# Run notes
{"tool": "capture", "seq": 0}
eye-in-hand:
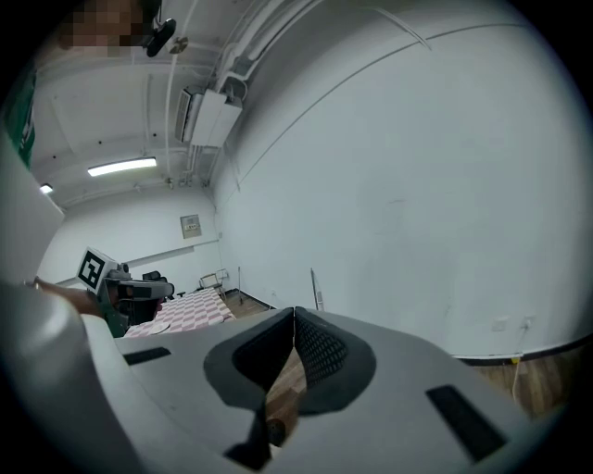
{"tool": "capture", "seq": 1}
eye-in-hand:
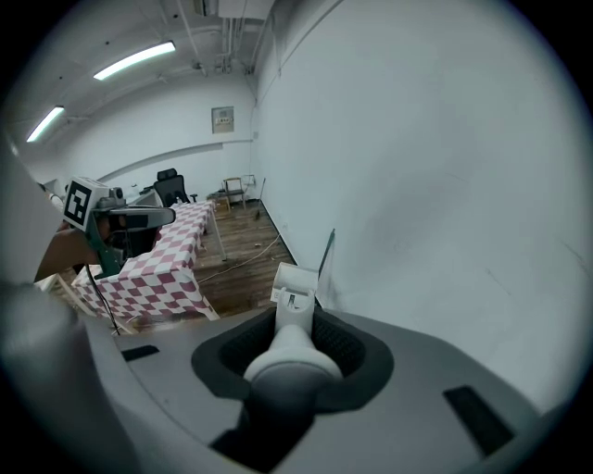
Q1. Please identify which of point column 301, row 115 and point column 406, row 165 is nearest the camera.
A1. Point column 406, row 165

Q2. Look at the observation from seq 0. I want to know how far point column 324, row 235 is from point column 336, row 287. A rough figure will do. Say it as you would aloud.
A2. Forty-six centimetres

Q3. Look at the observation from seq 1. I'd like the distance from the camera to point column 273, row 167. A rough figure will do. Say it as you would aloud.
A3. One hundred seventy-one centimetres

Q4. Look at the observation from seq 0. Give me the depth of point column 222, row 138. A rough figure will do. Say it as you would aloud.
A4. One hundred seventy centimetres

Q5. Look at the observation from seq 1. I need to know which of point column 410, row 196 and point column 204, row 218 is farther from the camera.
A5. Point column 204, row 218

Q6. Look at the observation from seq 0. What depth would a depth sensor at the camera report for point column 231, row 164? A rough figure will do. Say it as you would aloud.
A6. Two hundred twelve centimetres

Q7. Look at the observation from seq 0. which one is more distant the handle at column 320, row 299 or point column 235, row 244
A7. Point column 235, row 244

